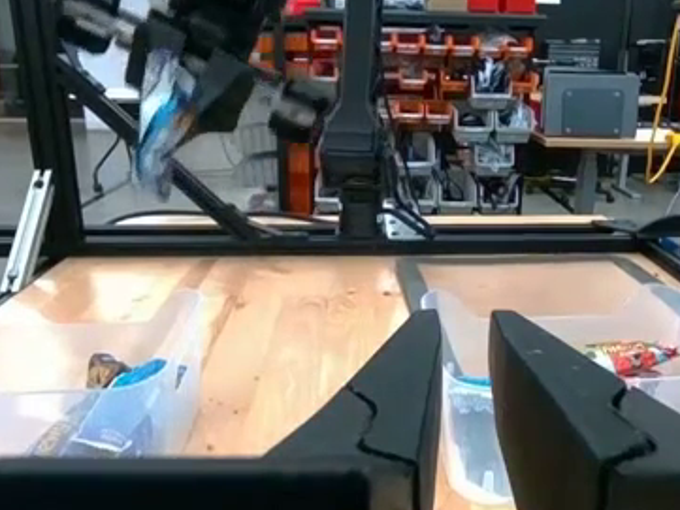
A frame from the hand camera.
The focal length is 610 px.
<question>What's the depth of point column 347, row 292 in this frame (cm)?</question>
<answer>It's roughly 65.7 cm from the lens.</answer>
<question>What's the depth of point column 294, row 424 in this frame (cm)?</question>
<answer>It's roughly 42.8 cm from the lens.</answer>
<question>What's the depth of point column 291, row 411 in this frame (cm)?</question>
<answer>It's roughly 44.4 cm from the lens.</answer>
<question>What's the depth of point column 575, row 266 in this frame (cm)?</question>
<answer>It's roughly 71.8 cm from the lens.</answer>
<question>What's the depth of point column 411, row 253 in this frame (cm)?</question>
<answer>It's roughly 77.3 cm from the lens.</answer>
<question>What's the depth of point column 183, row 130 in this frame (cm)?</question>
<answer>It's roughly 38.6 cm from the lens.</answer>
